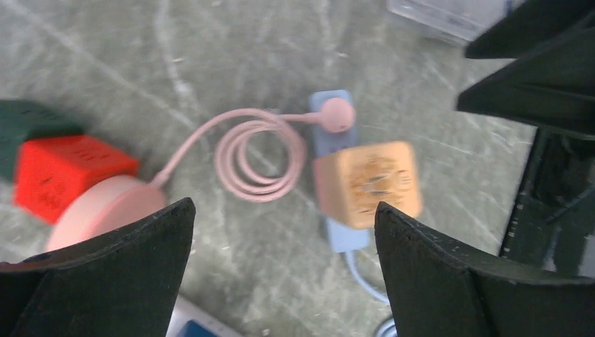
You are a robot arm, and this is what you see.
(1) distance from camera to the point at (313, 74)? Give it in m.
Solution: Close to 0.35m.
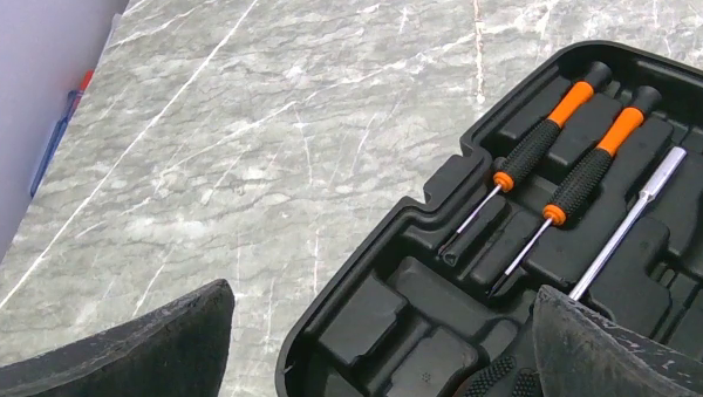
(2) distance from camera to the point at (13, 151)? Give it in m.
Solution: Close to 0.37m.
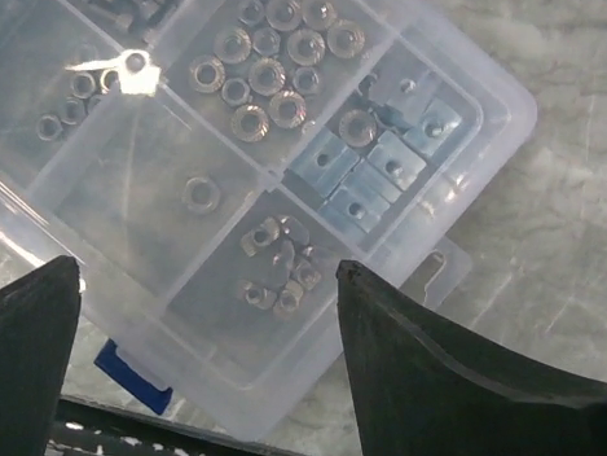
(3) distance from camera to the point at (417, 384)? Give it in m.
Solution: Close to 0.09m.
